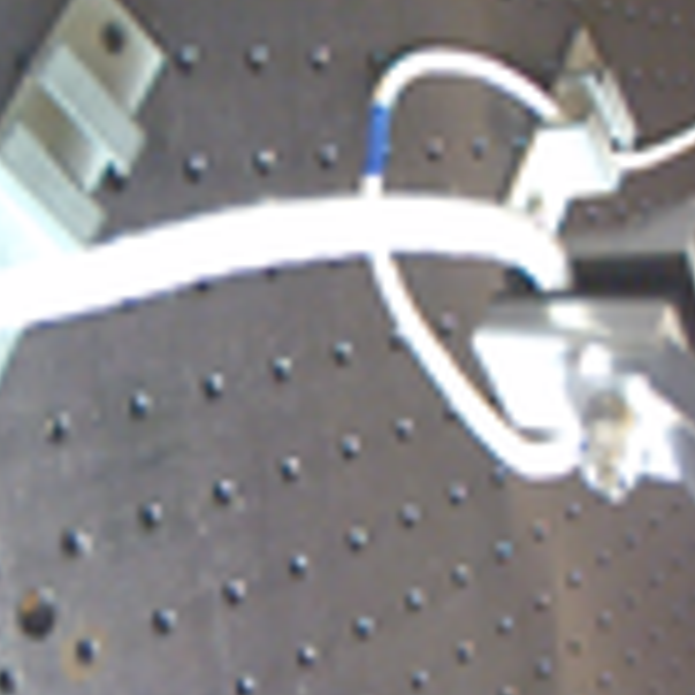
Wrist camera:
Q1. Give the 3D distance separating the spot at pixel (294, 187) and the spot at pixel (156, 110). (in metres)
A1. Estimated: 0.049 m.

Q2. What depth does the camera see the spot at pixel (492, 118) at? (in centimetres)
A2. Around 30.3 cm.

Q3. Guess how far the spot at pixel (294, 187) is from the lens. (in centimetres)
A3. 24.7 cm or so.

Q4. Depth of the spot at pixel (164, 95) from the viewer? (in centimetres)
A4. Close to 21.9 cm.

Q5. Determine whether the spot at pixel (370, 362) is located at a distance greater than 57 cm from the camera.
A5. Nope.

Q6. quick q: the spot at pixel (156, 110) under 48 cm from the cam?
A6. Yep.

